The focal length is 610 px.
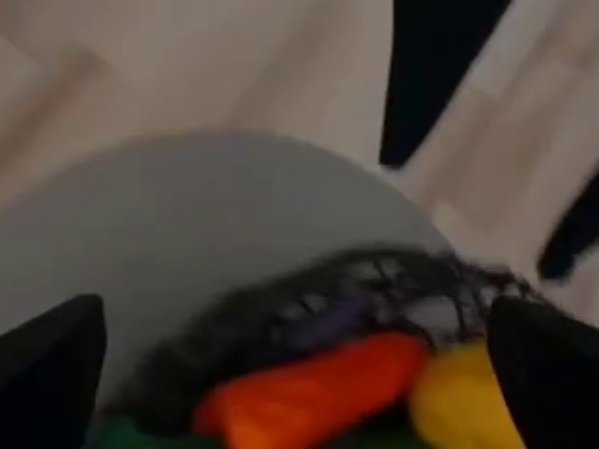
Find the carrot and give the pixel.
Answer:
[313,401]

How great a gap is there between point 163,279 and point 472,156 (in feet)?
0.725

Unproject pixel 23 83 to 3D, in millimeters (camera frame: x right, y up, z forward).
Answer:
(-140, 72, 297)

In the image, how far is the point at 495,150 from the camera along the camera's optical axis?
42.0 centimetres

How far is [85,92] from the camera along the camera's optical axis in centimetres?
30.9

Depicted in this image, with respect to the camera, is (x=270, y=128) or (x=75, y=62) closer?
(x=75, y=62)

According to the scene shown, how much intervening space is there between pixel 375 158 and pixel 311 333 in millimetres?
147

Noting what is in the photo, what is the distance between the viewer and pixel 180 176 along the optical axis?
32.7 centimetres

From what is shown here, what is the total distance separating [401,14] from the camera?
195 millimetres

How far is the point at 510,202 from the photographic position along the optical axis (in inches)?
16.67

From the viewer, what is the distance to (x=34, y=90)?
29.9 centimetres

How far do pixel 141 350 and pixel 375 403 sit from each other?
12.2cm

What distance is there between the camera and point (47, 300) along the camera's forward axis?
0.969 feet

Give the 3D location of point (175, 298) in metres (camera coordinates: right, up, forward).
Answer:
(-0.067, -0.040, 0.322)

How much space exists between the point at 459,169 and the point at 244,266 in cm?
16.3

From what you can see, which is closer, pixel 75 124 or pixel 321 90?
pixel 75 124

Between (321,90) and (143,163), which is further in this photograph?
(321,90)

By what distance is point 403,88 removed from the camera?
203mm
